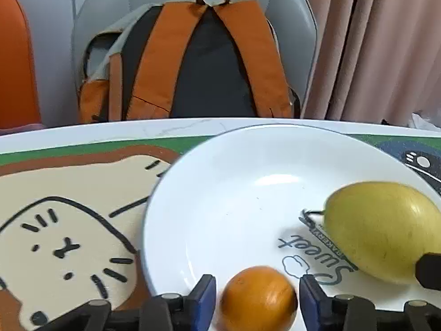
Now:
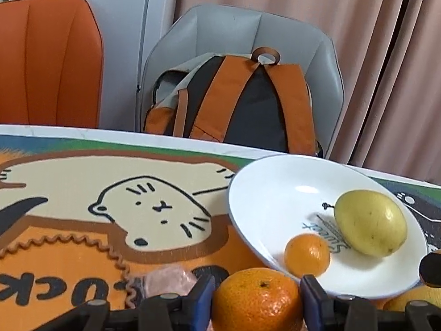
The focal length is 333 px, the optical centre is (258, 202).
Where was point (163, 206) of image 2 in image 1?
[68, 246]
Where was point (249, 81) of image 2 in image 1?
[196, 29]
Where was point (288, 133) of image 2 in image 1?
[252, 86]
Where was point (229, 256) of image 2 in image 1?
hidden
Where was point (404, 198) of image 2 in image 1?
[416, 160]
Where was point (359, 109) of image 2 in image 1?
[335, 44]
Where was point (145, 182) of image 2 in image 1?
[46, 209]
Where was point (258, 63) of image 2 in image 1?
[205, 5]
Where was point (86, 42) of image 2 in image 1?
[9, 26]
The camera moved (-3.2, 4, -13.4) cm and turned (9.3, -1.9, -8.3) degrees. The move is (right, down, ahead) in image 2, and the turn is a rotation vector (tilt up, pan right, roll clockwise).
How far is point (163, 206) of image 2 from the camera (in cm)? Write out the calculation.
Match in image 1: (68, 246)
Lens distortion: too large to triangulate
Estimated depth ≈ 33.4 cm
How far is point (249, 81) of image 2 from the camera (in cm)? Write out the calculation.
Match in image 1: (196, 29)
Lens distortion: too large to triangulate
Estimated depth ≈ 69.8 cm
